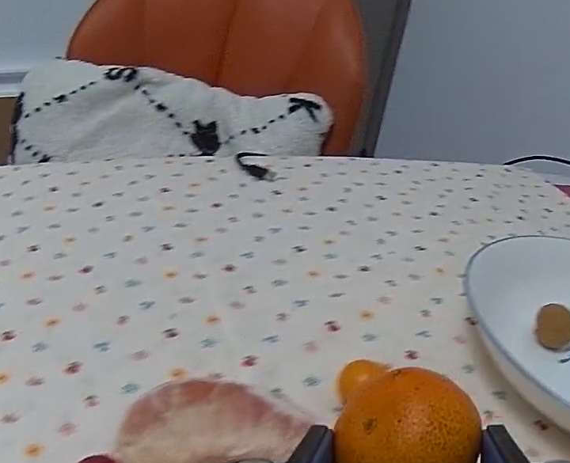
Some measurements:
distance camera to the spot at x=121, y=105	81 cm
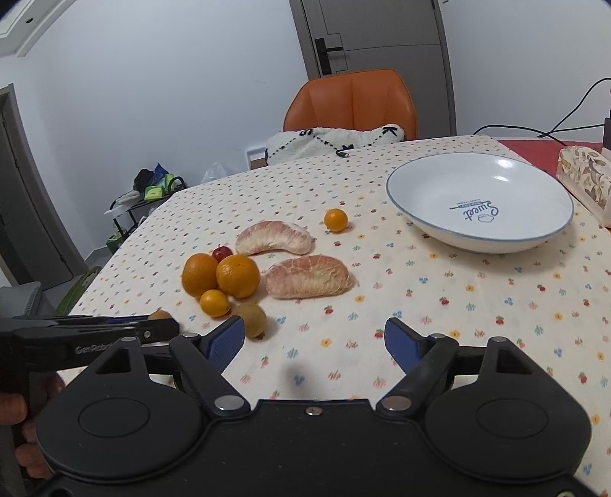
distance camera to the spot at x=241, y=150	176 cm
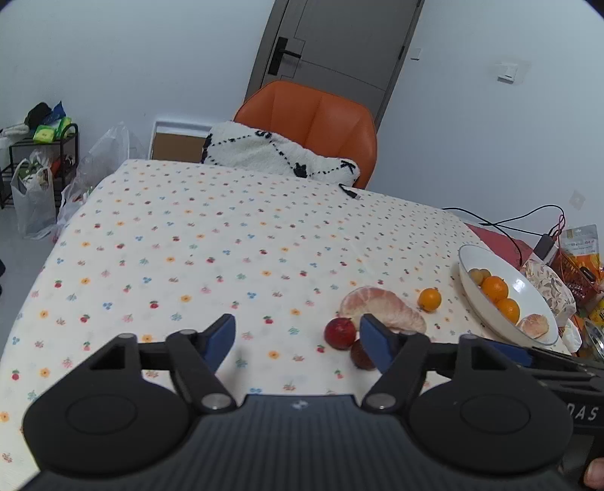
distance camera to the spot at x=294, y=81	142 cm
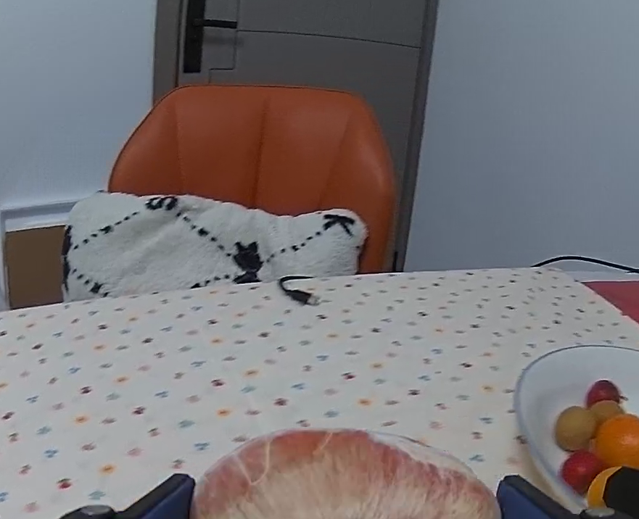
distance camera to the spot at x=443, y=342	42 cm
